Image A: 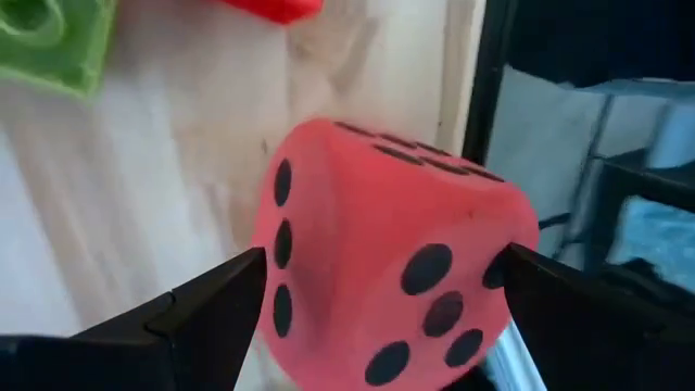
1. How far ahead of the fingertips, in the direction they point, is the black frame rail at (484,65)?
Around 9.4 cm
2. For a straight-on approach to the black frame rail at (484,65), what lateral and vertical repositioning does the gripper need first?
5.8 cm to the right, 5.8 cm up
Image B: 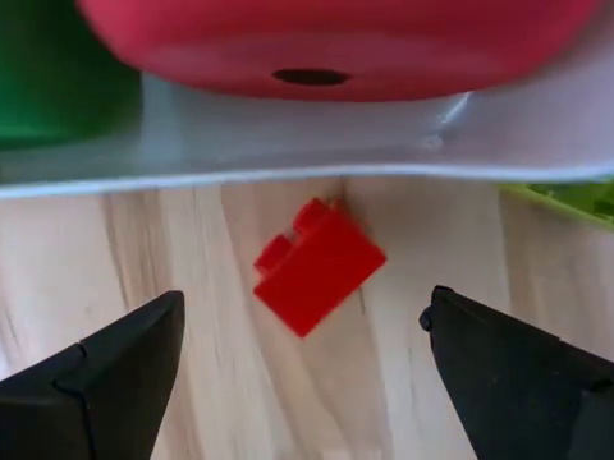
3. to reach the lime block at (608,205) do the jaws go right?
Yes
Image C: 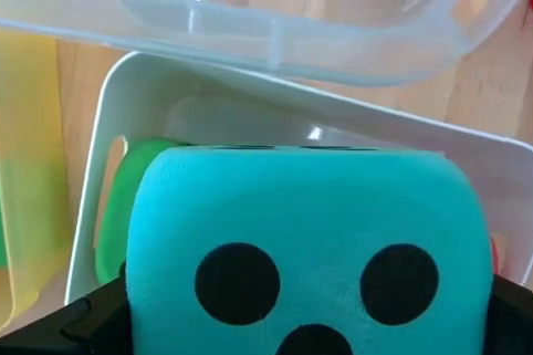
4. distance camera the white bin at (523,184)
Around 16.0 cm
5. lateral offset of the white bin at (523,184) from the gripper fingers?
10.8 cm to the right
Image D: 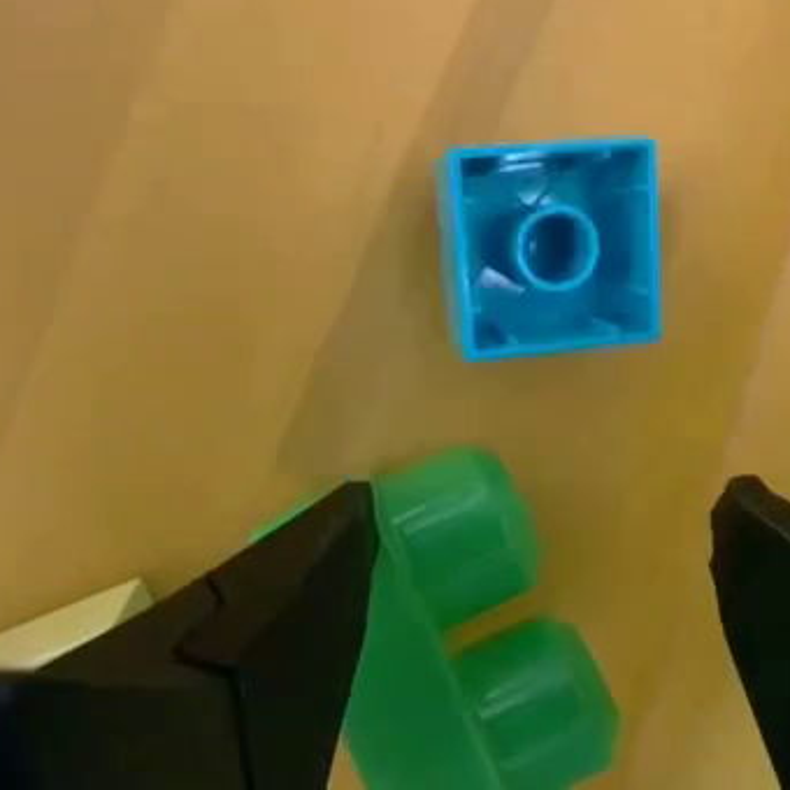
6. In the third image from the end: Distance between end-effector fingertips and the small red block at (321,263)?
Around 1.2 cm
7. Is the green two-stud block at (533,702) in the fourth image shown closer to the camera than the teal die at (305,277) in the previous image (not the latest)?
No
